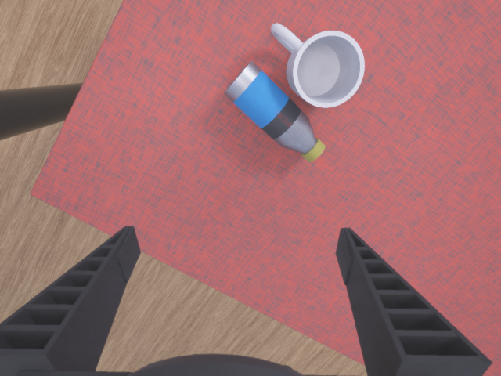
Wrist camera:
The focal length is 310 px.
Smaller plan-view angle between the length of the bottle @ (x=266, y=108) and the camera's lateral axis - 43°
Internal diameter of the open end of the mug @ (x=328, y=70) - 0.067 metres
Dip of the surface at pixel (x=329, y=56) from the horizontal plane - 0°
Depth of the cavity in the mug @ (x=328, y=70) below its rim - 0.060 metres
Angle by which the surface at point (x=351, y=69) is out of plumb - 3°
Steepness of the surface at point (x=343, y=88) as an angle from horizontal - 87°
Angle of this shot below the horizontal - 69°
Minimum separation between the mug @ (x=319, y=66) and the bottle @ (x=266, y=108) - 0.010 metres
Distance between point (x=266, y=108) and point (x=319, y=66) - 0.094 metres
